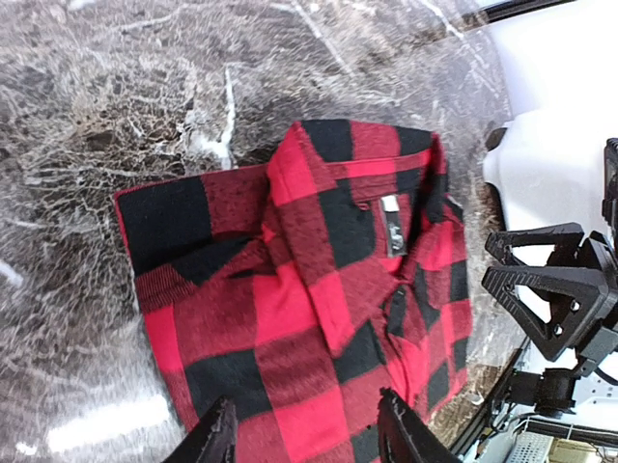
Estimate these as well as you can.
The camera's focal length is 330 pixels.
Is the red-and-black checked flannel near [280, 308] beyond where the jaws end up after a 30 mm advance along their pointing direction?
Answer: yes
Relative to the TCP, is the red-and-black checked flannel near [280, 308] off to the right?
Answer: no
